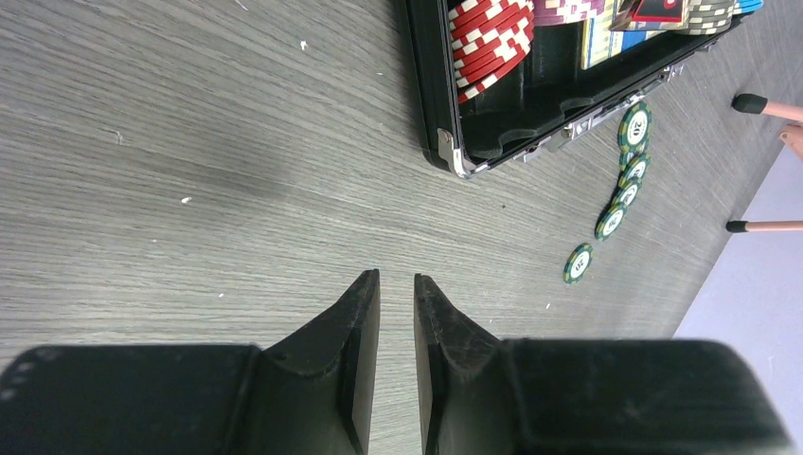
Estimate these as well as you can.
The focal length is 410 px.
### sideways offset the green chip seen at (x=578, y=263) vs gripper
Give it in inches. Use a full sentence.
The horizontal offset in the image from the tool tip to the green chip seen at (x=578, y=263) is 6.4 inches right.

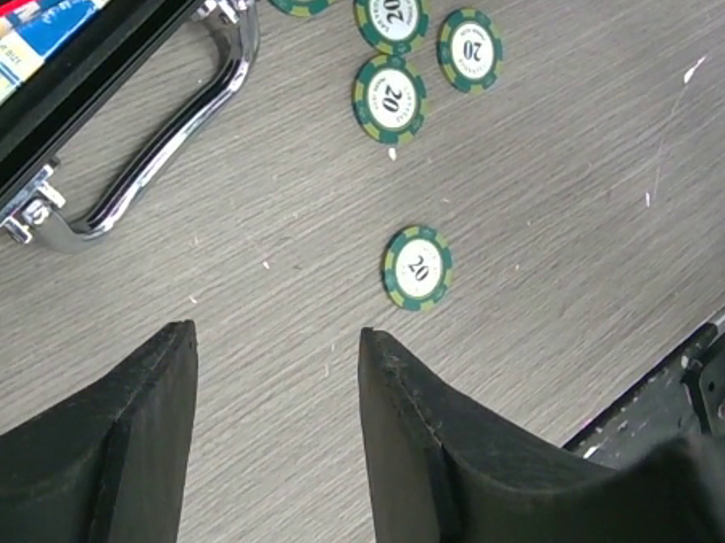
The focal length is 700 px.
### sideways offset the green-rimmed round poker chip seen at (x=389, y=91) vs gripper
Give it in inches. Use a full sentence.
The horizontal offset in the image from the tool tip to the green-rimmed round poker chip seen at (x=389, y=91) is 2.0 inches right.

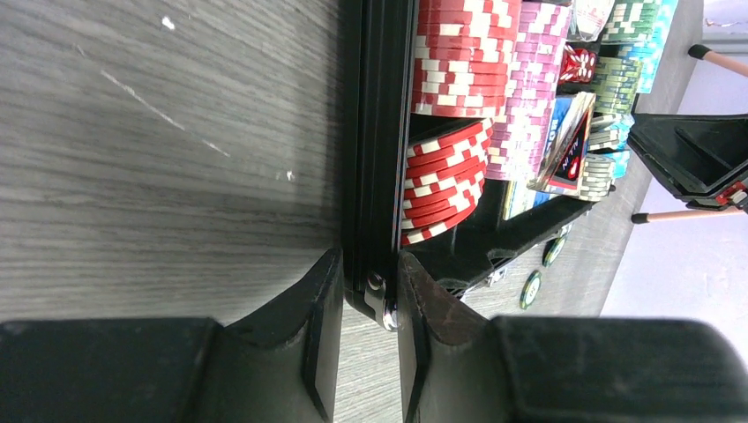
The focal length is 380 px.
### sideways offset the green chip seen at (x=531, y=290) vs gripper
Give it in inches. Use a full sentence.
The horizontal offset in the image from the tool tip to the green chip seen at (x=531, y=290) is 6.1 inches right.

